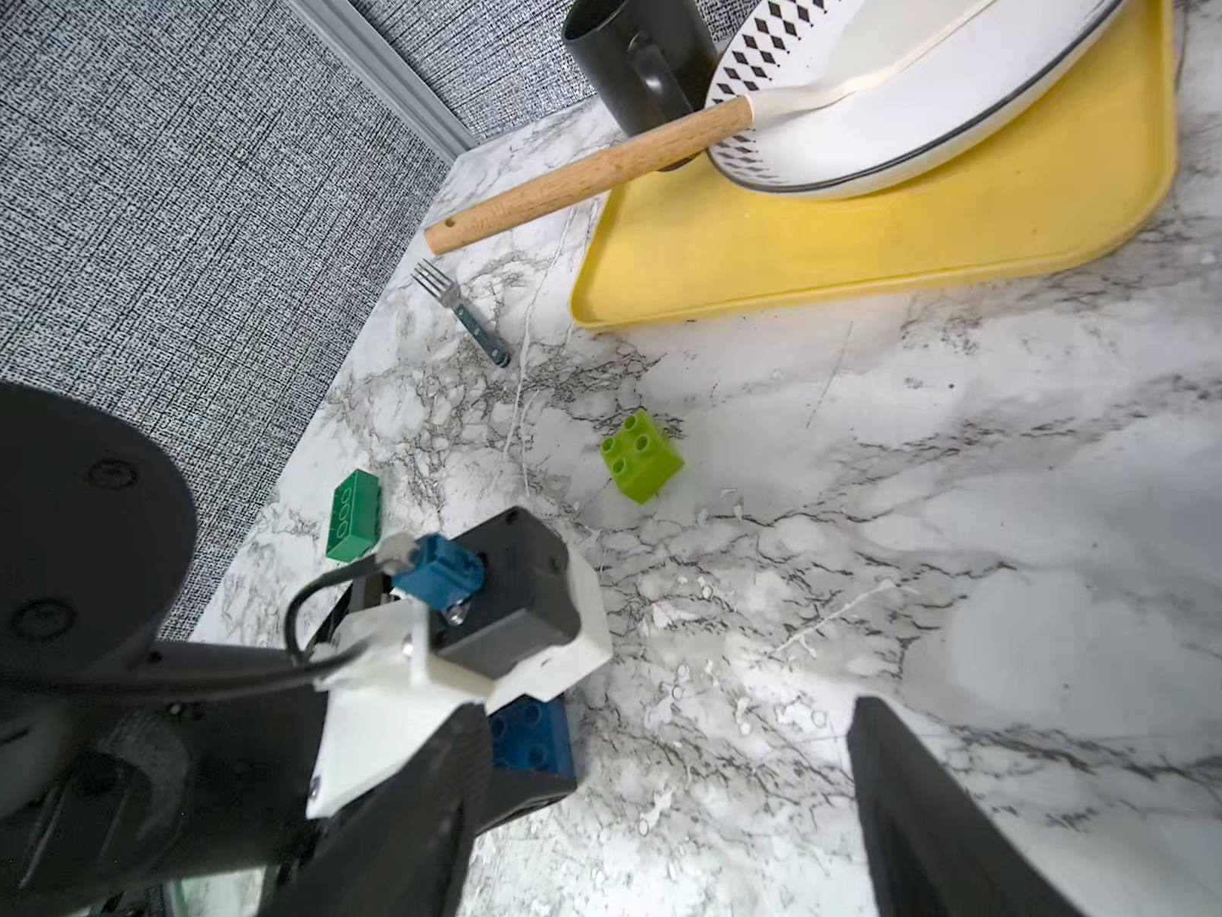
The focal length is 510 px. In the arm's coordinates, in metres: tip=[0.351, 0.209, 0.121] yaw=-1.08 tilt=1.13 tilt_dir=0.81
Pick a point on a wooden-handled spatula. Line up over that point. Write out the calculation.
Wooden-handled spatula: at (893, 30)
Spot straight below the gripper: (847, 765)
Offset right in the image ≈ 0.096 m
Offset up in the image ≈ 0.324 m
Image right, in the arm's axes = (cos(yaw), sin(yaw)) = (cos(-1.08), sin(-1.08)) = (0.471, -0.882)
Image up, in the arm's axes = (-sin(yaw), cos(yaw)) = (0.882, 0.471)
Move = offset right × image right + offset up × image up = 0.096 × (0.471, -0.882) + 0.324 × (0.882, 0.471) = (0.331, 0.068) m
New position = tip + move = (0.351, 0.209) + (0.331, 0.068) = (0.682, 0.277) m
Distance to move = √(0.331² + 0.068²) = 0.338 m
Lined up already (within 0.02 m)? 0.338 ≥ 0.02, so no
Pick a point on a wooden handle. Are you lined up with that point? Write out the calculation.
Wooden handle: at (695, 131)
Spot straight below the gripper: (847, 765)
Offset right in the image ≈ -0.010 m
Offset up in the image ≈ 0.274 m
Image right, in the arm's axes = (cos(yaw), sin(yaw)) = (cos(-1.08), sin(-1.08)) = (0.471, -0.882)
Image up, in the arm's axes = (-sin(yaw), cos(yaw)) = (0.882, 0.471)
Move = offset right × image right + offset up × image up = -0.010 × (0.471, -0.882) + 0.274 × (0.882, 0.471) = (0.237, 0.138) m
New position = tip + move = (0.351, 0.209) + (0.237, 0.138) = (0.588, 0.347) m
Distance to move = √(0.237² + 0.138²) = 0.274 m
Lined up (within 0.02 m)? 0.274 ≥ 0.02, so no
